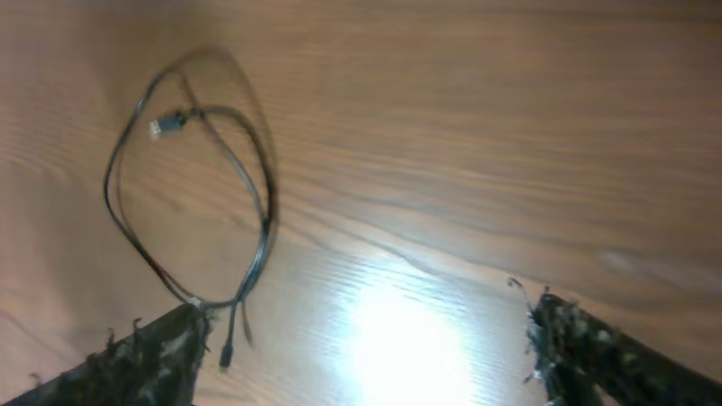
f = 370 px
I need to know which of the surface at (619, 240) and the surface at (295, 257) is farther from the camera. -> The surface at (295, 257).
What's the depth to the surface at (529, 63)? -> About 24.0 cm.
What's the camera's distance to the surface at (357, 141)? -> About 29.5 cm.
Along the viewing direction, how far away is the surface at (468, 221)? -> About 27.0 cm.
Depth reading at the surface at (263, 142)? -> About 32.9 cm.
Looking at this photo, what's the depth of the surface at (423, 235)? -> About 28.4 cm.
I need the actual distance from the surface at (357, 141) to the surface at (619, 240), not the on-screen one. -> About 19.5 cm.
